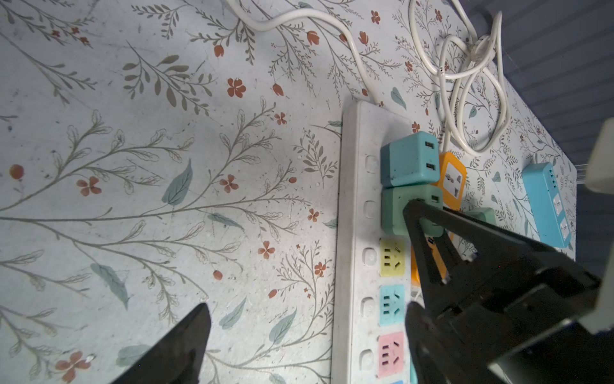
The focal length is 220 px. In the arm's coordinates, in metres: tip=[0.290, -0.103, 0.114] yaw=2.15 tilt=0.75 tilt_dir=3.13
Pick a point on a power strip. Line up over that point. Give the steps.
Power strip: pixel (372, 357)
Where the gripper would land: (252, 269)
Gap right in the picture ≈ 0.102 m
Gap up in the picture ≈ -0.075 m
Picture right, in the arm's axes = (cos(yaw), sin(yaw)) = (cos(2.15), sin(2.15)) = (-0.547, 0.837)
Picture up, in the arm's axes = (-sin(yaw), cos(yaw)) = (-0.837, -0.547)
Move = gap right · picture right + gap up · picture up = 0.102 · (-0.547, 0.837) + (-0.075) · (-0.837, -0.547) = (0.007, 0.126) m
Target = tip + move = (0.290, -0.103) + (0.007, 0.126) = (0.297, 0.023) m
Length of the move = √(0.007² + 0.126²) = 0.126 m
Lined up already (within 0.02 m)? 0.126 ≥ 0.02, so no
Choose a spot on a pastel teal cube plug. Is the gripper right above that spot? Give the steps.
Pastel teal cube plug: pixel (410, 156)
Where the gripper would land: (252, 269)
Gap right in the picture ≈ 0.117 m
Gap up in the picture ≈ 0.090 m
Picture right, in the arm's axes = (cos(yaw), sin(yaw)) = (cos(2.15), sin(2.15)) = (-0.547, 0.837)
Picture up, in the arm's axes = (-sin(yaw), cos(yaw)) = (-0.837, -0.547)
Move = gap right · picture right + gap up · picture up = 0.117 · (-0.547, 0.837) + 0.090 · (-0.837, -0.547) = (-0.139, 0.049) m
Target = tip + move = (0.290, -0.103) + (-0.139, 0.049) = (0.151, -0.054) m
Length of the move = √((-0.139)² + 0.049²) = 0.147 m
Lined up (within 0.02 m)? 0.147 ≥ 0.02, so no
